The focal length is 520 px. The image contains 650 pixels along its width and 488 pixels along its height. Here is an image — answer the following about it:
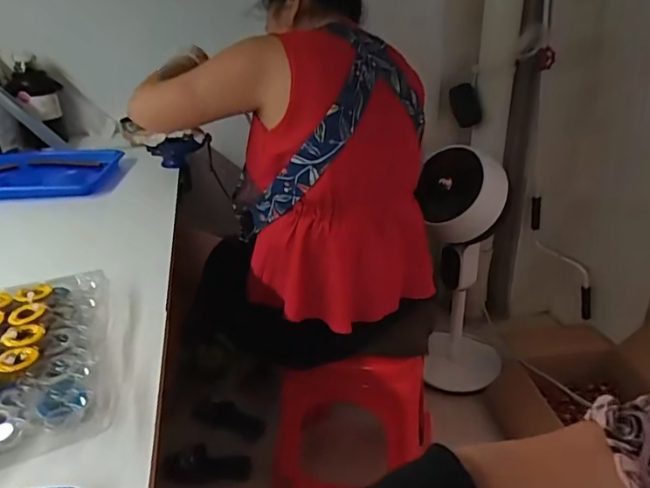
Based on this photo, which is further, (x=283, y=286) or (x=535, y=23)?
(x=535, y=23)

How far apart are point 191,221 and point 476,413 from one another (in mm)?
966

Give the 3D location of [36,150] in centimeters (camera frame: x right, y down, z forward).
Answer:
(-68.1, -22.0, 124.5)

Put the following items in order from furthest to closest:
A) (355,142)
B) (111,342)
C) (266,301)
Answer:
(266,301) > (355,142) > (111,342)

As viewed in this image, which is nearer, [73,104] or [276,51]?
[276,51]

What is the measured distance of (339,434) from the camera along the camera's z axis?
4.759 feet

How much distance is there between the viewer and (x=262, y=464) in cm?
151.6

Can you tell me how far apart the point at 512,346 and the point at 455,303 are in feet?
0.735

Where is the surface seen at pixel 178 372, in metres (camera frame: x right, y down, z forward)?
(-0.405, 0.355, 1.450)

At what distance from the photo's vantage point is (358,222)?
1.001 metres

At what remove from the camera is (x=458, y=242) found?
4.742 ft

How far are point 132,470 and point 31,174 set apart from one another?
39.32 inches

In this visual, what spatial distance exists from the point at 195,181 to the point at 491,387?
3.470 ft

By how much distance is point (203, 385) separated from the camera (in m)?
1.471

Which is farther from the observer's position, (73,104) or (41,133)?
(73,104)

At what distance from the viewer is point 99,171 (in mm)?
1196

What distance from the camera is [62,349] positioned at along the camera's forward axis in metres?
0.570

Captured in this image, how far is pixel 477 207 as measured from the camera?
146.0cm

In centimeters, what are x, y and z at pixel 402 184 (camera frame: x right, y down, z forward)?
(15.3, -11.8, 101.8)

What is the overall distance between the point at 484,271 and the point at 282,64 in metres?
1.393

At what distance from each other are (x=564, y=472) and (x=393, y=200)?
0.744m

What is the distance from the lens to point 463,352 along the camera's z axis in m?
1.697

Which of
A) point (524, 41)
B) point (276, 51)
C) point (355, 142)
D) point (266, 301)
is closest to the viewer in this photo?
point (276, 51)
